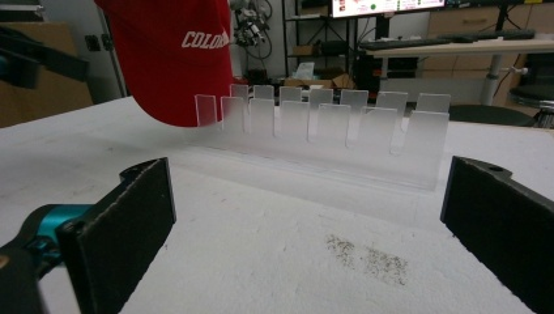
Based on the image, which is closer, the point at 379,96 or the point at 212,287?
the point at 212,287

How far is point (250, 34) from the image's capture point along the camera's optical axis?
3209 mm

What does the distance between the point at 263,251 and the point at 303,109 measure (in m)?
0.137

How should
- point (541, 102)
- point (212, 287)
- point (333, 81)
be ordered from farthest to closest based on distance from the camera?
point (333, 81), point (541, 102), point (212, 287)

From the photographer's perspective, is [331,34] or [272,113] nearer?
[272,113]

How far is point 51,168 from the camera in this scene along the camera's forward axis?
0.334 m

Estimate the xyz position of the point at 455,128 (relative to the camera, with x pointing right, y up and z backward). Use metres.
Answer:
(0.227, 0.035, -0.359)

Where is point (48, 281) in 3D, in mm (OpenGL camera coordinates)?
(-140, -77, -174)

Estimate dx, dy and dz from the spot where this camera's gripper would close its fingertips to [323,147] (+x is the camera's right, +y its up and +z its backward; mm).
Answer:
(36, 15, -159)

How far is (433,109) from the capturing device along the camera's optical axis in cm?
26.5

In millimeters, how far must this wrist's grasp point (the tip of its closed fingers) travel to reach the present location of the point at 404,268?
104

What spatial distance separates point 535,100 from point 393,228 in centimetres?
144.6

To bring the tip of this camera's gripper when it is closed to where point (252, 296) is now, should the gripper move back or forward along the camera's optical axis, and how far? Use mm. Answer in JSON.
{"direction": "forward", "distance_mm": 43}

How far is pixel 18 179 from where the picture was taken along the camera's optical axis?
0.310 meters

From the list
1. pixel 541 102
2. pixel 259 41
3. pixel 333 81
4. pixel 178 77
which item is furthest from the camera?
pixel 259 41

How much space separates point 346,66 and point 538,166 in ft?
9.974

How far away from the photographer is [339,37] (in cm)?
332.9

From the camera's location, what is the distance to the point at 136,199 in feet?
0.232

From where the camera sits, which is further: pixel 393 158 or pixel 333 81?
pixel 333 81

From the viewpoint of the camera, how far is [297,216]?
21.8cm

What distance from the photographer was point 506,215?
0.069m

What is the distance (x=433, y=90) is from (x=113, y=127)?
5.888 ft

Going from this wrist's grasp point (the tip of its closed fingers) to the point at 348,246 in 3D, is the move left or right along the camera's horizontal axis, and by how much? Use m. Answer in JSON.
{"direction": "right", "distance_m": 0.038}

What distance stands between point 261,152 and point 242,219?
0.110 metres

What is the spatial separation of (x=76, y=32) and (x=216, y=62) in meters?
2.418

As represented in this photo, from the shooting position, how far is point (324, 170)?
11.03 inches

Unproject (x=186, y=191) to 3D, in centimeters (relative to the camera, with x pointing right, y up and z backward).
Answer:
(-8.4, -3.2, -26.2)
